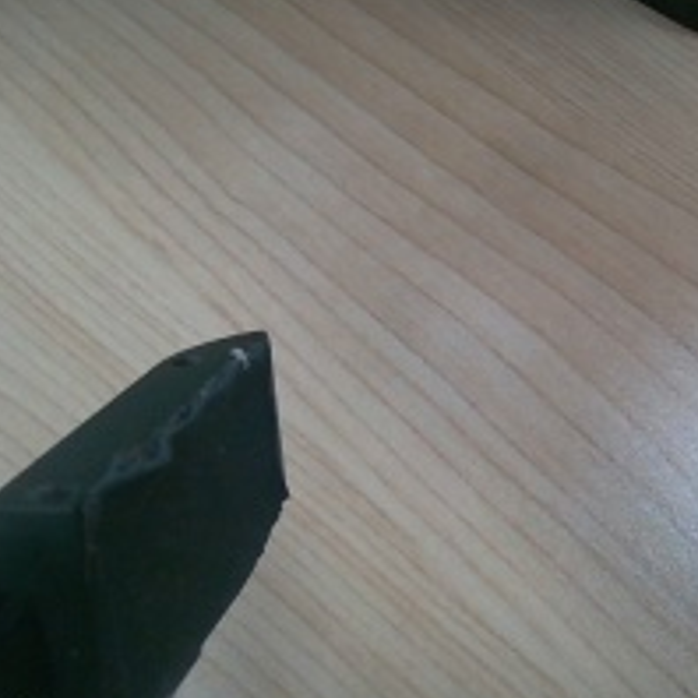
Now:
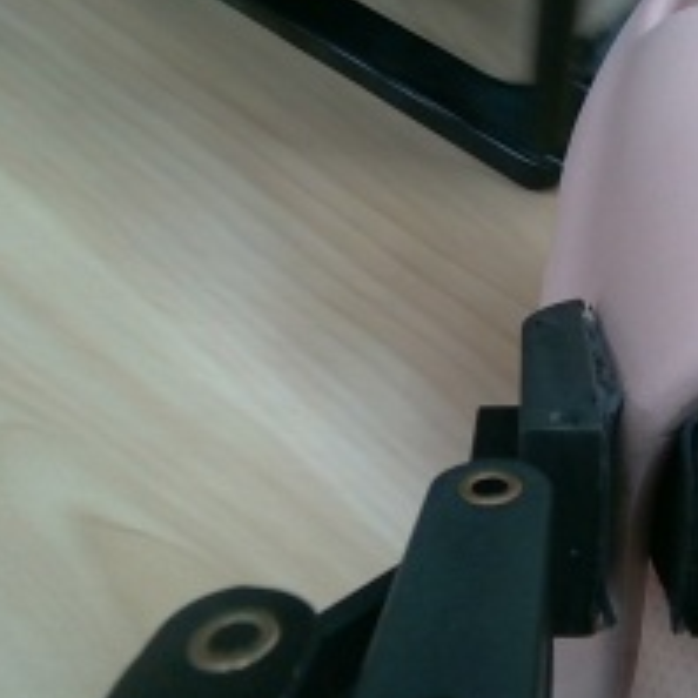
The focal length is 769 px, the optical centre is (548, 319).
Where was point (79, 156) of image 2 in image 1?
[38, 14]
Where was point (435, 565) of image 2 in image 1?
on the gripper
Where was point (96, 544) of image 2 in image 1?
hidden
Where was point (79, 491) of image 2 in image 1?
hidden
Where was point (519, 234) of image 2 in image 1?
[689, 106]
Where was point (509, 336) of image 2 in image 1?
[683, 276]
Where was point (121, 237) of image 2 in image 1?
[92, 131]
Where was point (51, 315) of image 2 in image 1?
out of view
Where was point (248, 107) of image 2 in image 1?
out of view
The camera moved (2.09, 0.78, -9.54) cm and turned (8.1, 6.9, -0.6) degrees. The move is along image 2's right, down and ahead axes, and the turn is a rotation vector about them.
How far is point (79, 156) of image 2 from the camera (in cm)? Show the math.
In image 1: (38, 14)
Lens distortion: small
Without the rotation = (38, 14) rotated by (-8.1, -6.9, 0.6) degrees = (-75, 106)
Parallax in x = -75 - 79 = -154 px
Pixels from centre = -75 - 548 = -623 px
Depth = (focal length × move right - pixels from centre × move ahead) / parallax = (769 × 2.09 - (-623) × (-9.54)) / (-154) = (1607.21 - 5943.42) / (-154) = -4336.21 / (-154) = 28.2 cm
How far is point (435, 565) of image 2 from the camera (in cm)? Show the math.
In image 1: it moves with the camera, so can't triangulate
Estimated depth ≈ 6.0 cm
